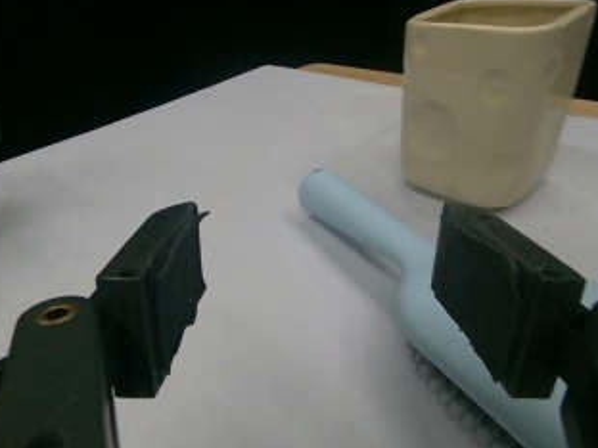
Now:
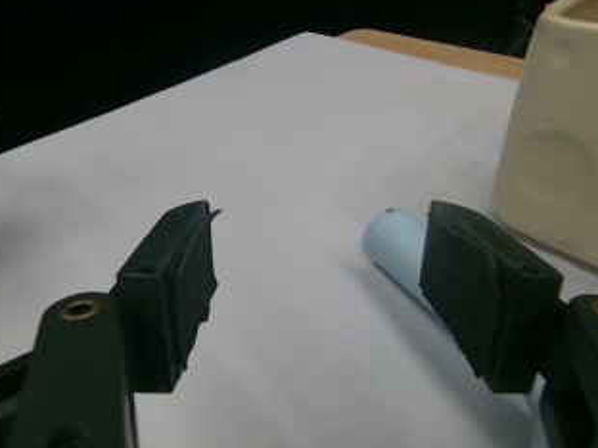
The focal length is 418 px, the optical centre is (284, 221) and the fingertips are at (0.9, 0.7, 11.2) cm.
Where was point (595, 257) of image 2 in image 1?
[471, 197]
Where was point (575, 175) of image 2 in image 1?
[446, 132]
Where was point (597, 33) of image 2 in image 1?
[438, 28]
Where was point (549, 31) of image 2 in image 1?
[412, 30]
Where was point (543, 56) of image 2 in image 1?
[411, 48]
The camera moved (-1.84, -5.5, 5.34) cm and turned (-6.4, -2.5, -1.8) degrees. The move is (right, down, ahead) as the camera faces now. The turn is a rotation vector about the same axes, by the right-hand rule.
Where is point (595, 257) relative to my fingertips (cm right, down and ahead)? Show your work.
In image 1: (471, 197)
Lens distortion: small
With the camera's turn undone = (471, 197) rotated by (6.4, 2.5, 1.8) degrees = (497, 155)
Parallax in y = 155 − 257 = -102 px
Pixels from centre = 155 − 221 = -66 px
Depth = (focal length × move down − pixels from centre × move ahead) / parallax = (418 × (-5.5) − (-66) × 5.34) / (-102) = (-2299 − (-352.44)) / (-102) = -1946.56 / (-102) = 19.1 cm
Right of the camera = (x − centre x) × depth / focal length = (595 − 284) × 19.1 / 418 = 14.2 cm
Down from the camera = (y − centre y) × depth / focal length = (257 − 221) × 19.1 / 418 = 1.6 cm
From the fingertips = (right, down, depth) − fingertips = (14.2, 1.6, 19.1) − (0.9, 0.7, 11.2) = (13.3, 0.9, 7.9) cm
Between the fingers? no
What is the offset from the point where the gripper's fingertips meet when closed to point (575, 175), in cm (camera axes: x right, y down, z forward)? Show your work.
In image 1: (446, 132)
Lens distortion: small
With the camera's turn undone = (446, 132) rotated by (6.4, 2.5, 1.8) degrees = (476, 85)
Parallax in x = 476 − 575 = -99 px
Pixels from centre = 476 − 284 = 192 px
Depth = (focal length × move right − pixels from centre × move ahead) / parallax = (418 × (-1.84) − 192 × 5.34) / (-99) = (-769.12 − 1025.28) / (-99) = -1794.4 / (-99) = 18.1 cm
Right of the camera ≈ 12.7 cm
Down from the camera ≈ -2.1 cm
From the fingertips = (right, down, depth) − fingertips = (12.7, -2.1, 18.1) − (0.9, 0.7, 11.2) = (11.8, -2.8, 6.9) cm
Between the fingers? no
